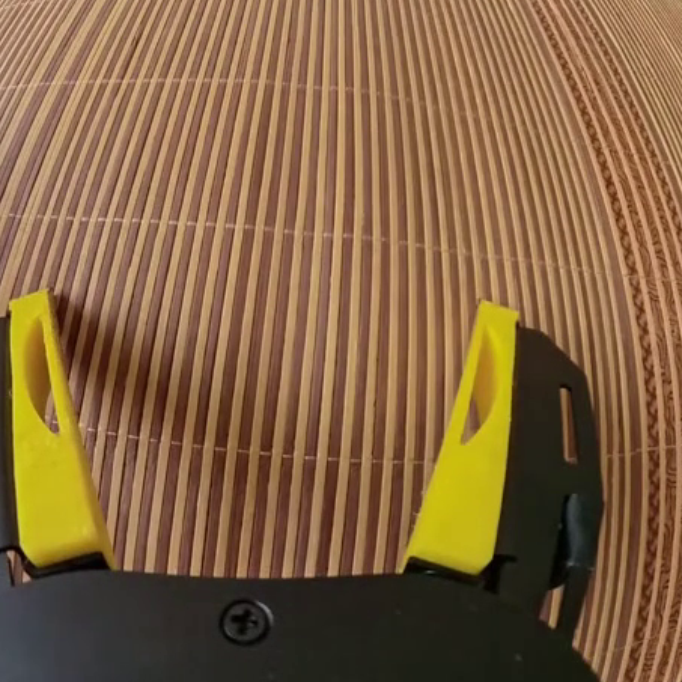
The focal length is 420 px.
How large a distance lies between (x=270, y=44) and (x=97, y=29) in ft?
0.41

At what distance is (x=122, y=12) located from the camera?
206 millimetres

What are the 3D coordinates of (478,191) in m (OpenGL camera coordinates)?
(0.075, 0.076, -0.212)

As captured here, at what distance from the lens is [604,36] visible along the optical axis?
277 mm

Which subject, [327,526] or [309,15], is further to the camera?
[309,15]

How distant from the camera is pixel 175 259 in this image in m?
0.18

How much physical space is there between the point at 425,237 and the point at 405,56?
12.8cm

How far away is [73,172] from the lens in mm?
180

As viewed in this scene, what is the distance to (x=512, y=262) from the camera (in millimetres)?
206

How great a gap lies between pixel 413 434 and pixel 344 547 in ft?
0.18

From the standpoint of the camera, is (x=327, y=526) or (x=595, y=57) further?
(x=595, y=57)

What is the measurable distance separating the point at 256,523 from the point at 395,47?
0.27 metres

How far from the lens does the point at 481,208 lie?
0.690ft

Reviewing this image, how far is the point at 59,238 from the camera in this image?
0.563ft

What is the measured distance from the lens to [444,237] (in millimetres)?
202

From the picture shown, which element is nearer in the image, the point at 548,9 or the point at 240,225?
the point at 240,225

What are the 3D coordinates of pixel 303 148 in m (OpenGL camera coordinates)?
(-0.017, 0.097, -0.201)

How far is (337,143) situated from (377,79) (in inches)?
2.28

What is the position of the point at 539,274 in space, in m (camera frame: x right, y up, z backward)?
(0.103, 0.031, -0.206)

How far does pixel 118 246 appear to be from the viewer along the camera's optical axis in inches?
6.88

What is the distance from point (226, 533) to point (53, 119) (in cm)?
23.6
